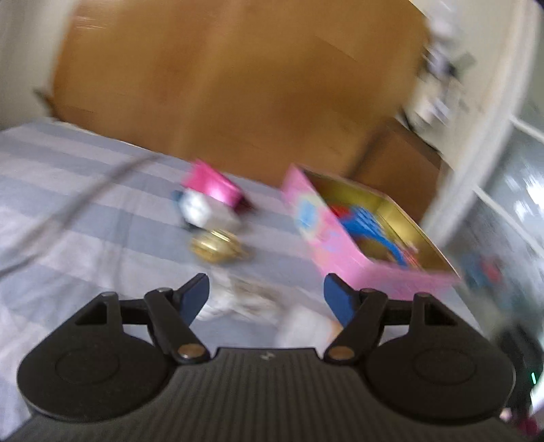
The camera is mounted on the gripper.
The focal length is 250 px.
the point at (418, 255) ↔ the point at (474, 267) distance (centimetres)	30.2
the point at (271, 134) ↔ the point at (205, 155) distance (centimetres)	13.5
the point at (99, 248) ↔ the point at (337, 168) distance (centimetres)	49.5
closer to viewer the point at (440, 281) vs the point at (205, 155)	point at (440, 281)
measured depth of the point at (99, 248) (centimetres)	21.5
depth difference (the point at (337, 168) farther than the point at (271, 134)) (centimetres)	7.5
